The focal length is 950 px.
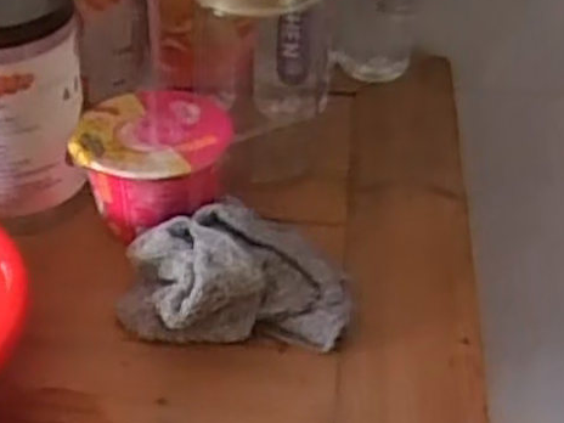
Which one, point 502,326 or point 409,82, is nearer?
point 409,82

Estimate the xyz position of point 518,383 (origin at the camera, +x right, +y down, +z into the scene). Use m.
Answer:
(0.264, 0.192, 1.067)

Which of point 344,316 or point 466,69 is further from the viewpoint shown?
point 466,69

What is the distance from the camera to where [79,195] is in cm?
61.5

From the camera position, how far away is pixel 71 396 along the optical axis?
0.509 m

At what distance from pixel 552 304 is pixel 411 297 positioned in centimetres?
47.1

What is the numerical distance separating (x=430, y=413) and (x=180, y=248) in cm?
16.8

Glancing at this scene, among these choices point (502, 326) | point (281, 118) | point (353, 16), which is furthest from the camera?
point (502, 326)

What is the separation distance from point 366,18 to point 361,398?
374 millimetres

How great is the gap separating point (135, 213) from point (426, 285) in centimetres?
18.6

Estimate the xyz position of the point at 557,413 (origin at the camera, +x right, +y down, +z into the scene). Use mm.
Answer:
(316, 232, 1099)

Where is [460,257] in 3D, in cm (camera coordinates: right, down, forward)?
(11.5, 2.9, 61.5)

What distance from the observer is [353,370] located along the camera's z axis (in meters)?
0.534

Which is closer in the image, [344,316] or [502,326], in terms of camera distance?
[344,316]

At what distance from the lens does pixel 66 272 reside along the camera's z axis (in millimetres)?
585

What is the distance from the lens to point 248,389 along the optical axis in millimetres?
522

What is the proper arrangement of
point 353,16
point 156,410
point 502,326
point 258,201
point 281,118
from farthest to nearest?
point 502,326, point 353,16, point 281,118, point 258,201, point 156,410

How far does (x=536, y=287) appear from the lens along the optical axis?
97.6cm

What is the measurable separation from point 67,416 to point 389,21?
1.381 ft

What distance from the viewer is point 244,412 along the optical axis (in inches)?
20.04

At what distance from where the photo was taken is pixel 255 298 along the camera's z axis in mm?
534

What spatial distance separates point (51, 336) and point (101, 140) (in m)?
0.129

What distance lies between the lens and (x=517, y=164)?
907mm
